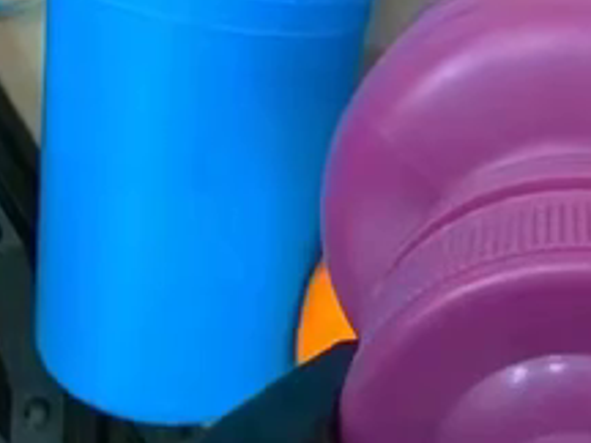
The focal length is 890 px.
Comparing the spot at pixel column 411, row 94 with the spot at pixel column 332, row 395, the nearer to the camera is the spot at pixel column 332, row 395.
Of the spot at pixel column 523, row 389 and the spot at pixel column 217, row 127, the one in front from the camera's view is the spot at pixel column 523, row 389.
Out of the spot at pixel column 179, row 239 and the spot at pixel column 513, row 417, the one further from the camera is the spot at pixel column 179, row 239.
